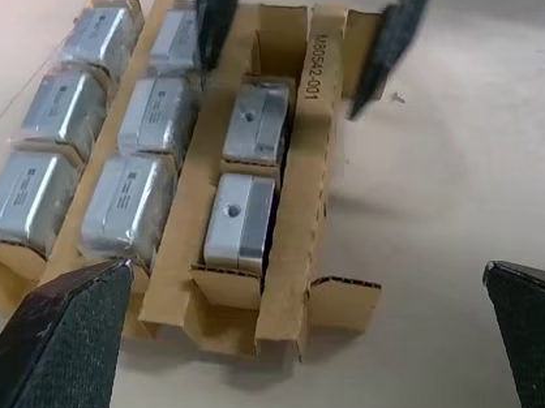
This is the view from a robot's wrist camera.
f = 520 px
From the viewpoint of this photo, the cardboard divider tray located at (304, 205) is 205 millimetres away.
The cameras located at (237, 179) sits 202 millimetres from the camera.
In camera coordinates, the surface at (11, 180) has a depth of 202 millimetres.
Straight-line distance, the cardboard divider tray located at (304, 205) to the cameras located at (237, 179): 28 millimetres.
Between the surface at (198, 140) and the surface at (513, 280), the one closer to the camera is the surface at (513, 280).
